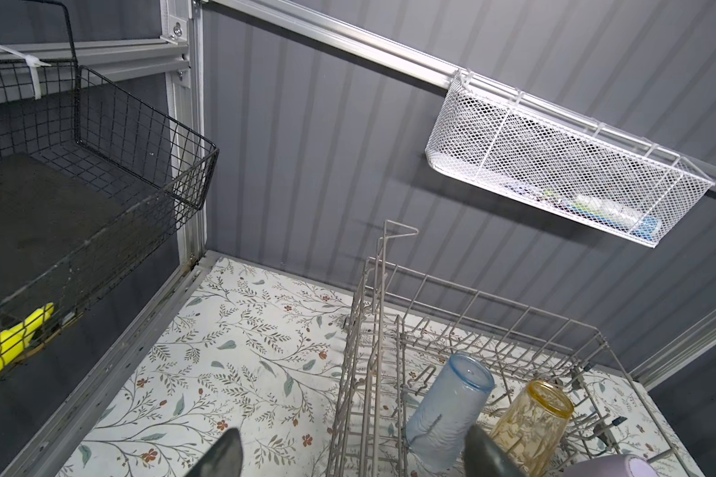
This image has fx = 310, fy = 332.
Hey, is the blue cup located at x=457, y=397 within 81 centimeters of your fingertips right now? Reply YES or NO. YES
